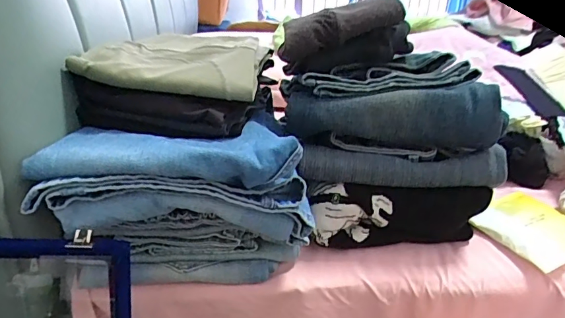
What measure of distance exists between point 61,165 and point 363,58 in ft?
1.18

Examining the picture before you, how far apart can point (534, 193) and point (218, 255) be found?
20.38 inches

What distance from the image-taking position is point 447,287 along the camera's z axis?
53.8 centimetres

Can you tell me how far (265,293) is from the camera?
20.19 inches

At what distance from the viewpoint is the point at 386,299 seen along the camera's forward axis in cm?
53.1

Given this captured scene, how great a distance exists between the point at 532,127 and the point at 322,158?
43.6 cm

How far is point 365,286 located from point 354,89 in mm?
235

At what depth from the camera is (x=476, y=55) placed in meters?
1.21

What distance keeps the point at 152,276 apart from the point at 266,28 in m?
1.23

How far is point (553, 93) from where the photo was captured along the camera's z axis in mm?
836

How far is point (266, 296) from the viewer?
1.686 feet

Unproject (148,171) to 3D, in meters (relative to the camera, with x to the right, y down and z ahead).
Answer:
(-0.124, 0.012, 0.410)

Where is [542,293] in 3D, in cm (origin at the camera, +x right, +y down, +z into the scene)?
(32.2, 16.6, 54.7)

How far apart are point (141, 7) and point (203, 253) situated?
0.88 meters

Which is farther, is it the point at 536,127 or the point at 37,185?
the point at 536,127

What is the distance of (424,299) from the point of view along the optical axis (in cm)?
53.9

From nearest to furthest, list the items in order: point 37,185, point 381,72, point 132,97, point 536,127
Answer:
point 37,185, point 132,97, point 381,72, point 536,127

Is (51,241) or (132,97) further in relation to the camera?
(132,97)

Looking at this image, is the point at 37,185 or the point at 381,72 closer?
the point at 37,185

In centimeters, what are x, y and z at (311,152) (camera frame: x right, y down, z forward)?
(3.5, -0.8, 53.0)

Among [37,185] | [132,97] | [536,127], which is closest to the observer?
[37,185]

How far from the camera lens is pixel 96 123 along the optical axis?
20.36 inches

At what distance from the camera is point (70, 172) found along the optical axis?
409mm
